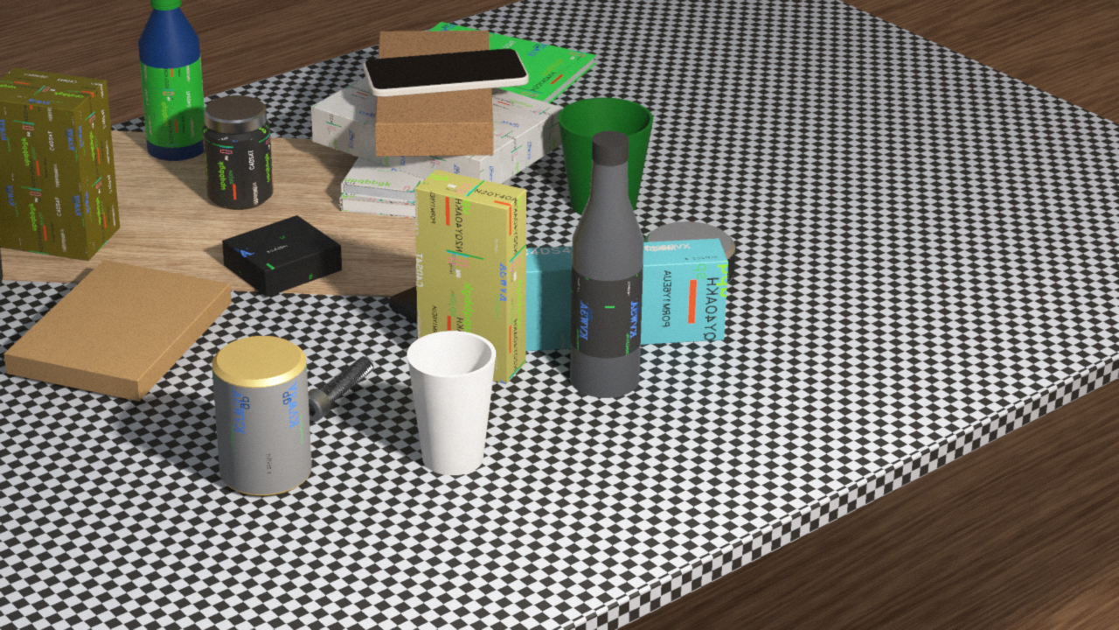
### Give me the depth of the jar at [237, 152].
2.28 m

### Give me the depth of the point at [539, 220].
2.32 m

### Give me the depth of the box at [281, 255].
2.19 m

